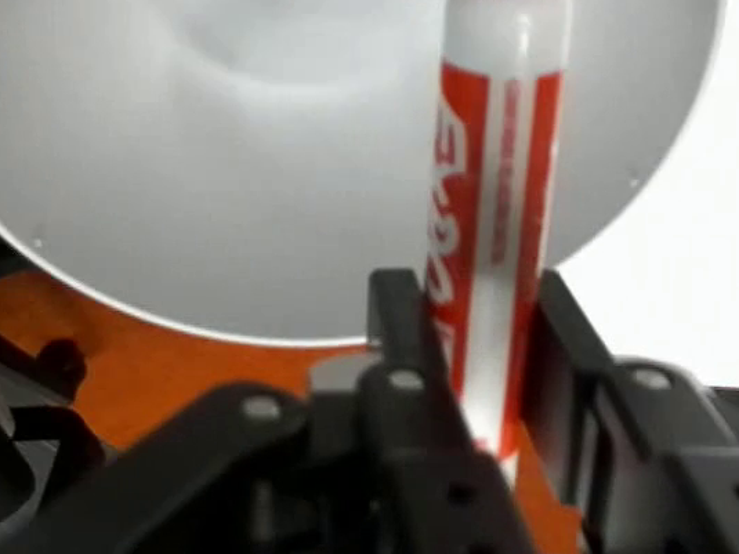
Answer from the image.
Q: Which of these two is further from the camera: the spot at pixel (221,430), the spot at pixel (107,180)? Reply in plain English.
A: In terms of distance to the camera, between the spot at pixel (221,430) and the spot at pixel (107,180) the larger belongs to the spot at pixel (107,180).
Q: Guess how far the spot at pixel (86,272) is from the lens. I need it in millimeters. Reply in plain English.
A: From where the picture was taken, the spot at pixel (86,272) is about 236 millimeters away.
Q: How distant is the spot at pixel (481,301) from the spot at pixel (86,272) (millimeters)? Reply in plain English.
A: The straight-line distance between the spot at pixel (86,272) and the spot at pixel (481,301) is 119 millimeters.
